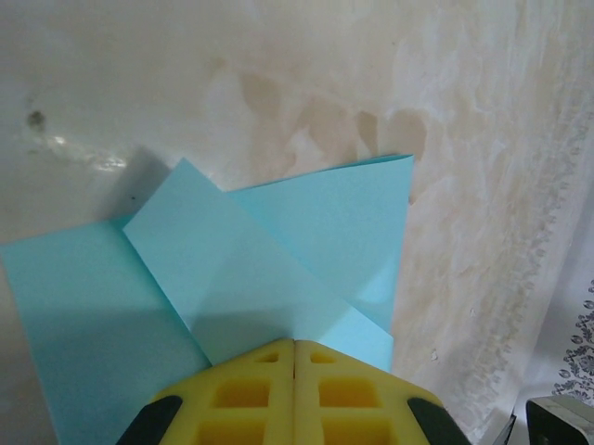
Question: Is it the case that the spot at (459, 257) lies farther from the camera than the spot at (286, 50)? Write 1 for yes and 0 for no.
Answer: 1

Question: how far between the spot at (286, 50) and the spot at (532, 367)
Measure in centimeters. Just the number.
Answer: 73.1

Question: Quick one: how much further out is the spot at (532, 367) than the spot at (122, 407) (centimeters)? Just the number.
Answer: 54.6

Question: Compute the depth difference, the spot at (465, 95) minus the spot at (172, 287). Measure in centimeters. Just the number.
Answer: 6.8

Question: Report the depth value at the spot at (268, 203). Measure in centimeters. Just the number.
Answer: 7.5

